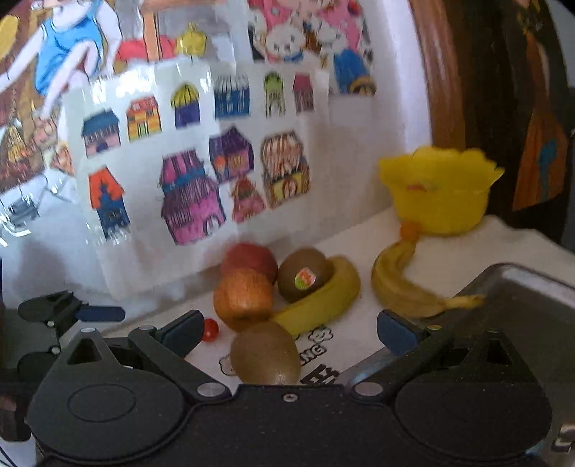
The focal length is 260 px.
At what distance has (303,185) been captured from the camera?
0.40 metres

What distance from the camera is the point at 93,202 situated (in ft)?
0.80

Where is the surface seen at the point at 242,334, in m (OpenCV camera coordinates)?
(-0.040, 0.075, 0.220)

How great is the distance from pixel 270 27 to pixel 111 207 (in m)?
0.33

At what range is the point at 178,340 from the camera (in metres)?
0.10

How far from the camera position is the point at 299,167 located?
383 millimetres

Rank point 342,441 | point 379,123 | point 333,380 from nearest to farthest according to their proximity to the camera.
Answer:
point 342,441
point 333,380
point 379,123

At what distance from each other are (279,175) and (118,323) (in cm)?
30.3

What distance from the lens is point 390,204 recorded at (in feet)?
1.72

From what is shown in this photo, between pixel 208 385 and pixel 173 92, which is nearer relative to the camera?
pixel 208 385

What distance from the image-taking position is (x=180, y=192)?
0.30m

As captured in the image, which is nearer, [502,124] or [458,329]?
[458,329]

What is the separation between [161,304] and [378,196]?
0.43 m

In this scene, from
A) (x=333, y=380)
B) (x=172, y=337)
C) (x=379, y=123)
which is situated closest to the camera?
(x=172, y=337)

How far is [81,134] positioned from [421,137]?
0.58 m

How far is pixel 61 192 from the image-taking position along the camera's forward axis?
0.22 m

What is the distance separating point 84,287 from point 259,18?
1.416 feet

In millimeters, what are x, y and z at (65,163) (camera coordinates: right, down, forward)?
(-251, -94, 211)

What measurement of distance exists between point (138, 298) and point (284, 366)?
227 mm

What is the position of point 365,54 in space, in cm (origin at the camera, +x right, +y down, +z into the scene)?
(14.1, -36.0, 39.2)

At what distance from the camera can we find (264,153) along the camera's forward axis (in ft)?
1.14

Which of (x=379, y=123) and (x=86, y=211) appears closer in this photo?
(x=86, y=211)

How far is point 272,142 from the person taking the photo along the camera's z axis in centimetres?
35.0
